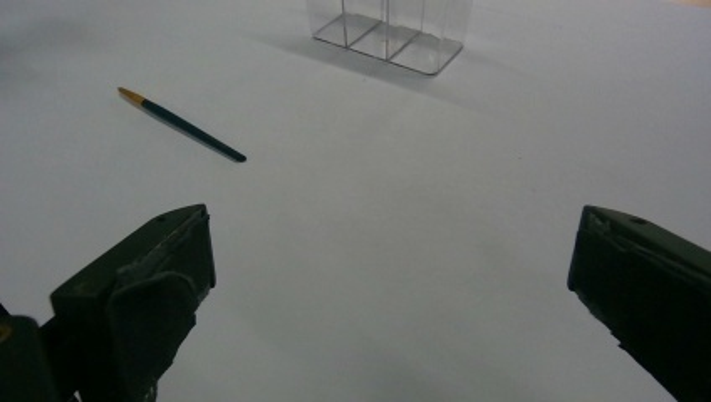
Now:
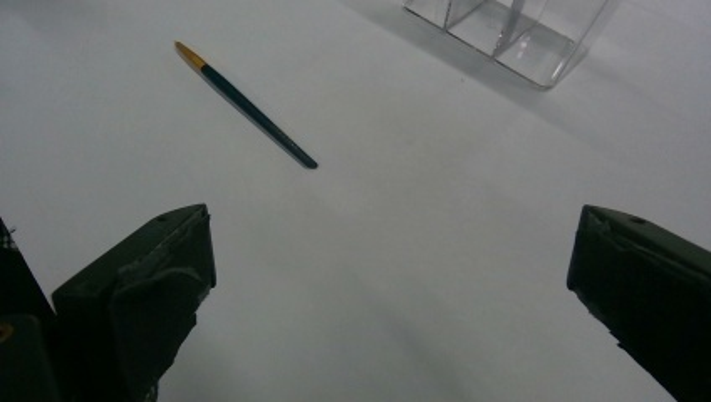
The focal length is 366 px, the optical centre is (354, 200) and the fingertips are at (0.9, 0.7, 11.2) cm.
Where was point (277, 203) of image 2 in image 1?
[212, 192]
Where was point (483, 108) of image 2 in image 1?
[384, 97]
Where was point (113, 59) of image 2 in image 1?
[62, 108]
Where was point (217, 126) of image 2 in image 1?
[157, 144]
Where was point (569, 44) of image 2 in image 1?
[447, 43]
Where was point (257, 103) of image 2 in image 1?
[193, 122]
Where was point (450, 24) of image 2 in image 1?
[351, 43]
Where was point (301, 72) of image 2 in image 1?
[228, 94]
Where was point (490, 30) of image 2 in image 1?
[383, 43]
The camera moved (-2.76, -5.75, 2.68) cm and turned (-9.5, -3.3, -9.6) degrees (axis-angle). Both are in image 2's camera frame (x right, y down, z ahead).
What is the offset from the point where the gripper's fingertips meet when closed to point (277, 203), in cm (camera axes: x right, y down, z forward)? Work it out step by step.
Same point in image 1: (212, 192)
Lens distortion: small
With the camera's turn undone = (212, 192) rotated by (9.5, 3.3, 9.6) degrees = (241, 109)
Parallax in y = 109 − 203 = -94 px
Pixels from centre = 109 − 200 = -91 px
Depth = (focal length × move down − pixels from centre × move ahead) / parallax = (366 × (-5.75) − (-91) × 2.68) / (-94) = (-2104.5 − (-243.88)) / (-94) = -1860.62 / (-94) = 19.8 cm
Right of the camera = (x − centre x) × depth / focal length = (277 − 354) × 19.8 / 366 = -4.2 cm
Down from the camera = (y − centre y) × depth / focal length = (203 − 200) × 19.8 / 366 = 0.2 cm
From the fingertips = (right, down, depth) − fingertips = (-4.2, 0.2, 19.8) − (0.9, 0.7, 11.2) = (-5.1, -0.5, 8.6) cm
Between the fingers? no
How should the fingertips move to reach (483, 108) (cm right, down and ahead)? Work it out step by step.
Same point in image 1: (384, 97)
Lens distortion: small
With the camera's turn undone = (384, 97) rotated by (9.5, 3.3, 9.6) degrees = (431, 36)
Parallax in y = 36 − 108 = -72 px
Pixels from centre = 36 − 200 = -164 px
Depth = (focal length × move down − pixels from centre × move ahead) / parallax = (366 × (-5.75) − (-164) × 2.68) / (-72) = (-2104.5 − (-439.52)) / (-72) = -1664.98 / (-72) = 23.1 cm
Right of the camera = (x − centre x) × depth / focal length = (483 − 354) × 23.1 / 366 = 8.1 cm
Down from the camera = (y − centre y) × depth / focal length = (108 − 200) × 23.1 / 366 = -5.8 cm
From the fingertips = (right, down, depth) − fingertips = (8.1, -5.8, 23.1) − (0.9, 0.7, 11.2) = (7.2, -6.5, 11.9) cm
Between the fingers? no
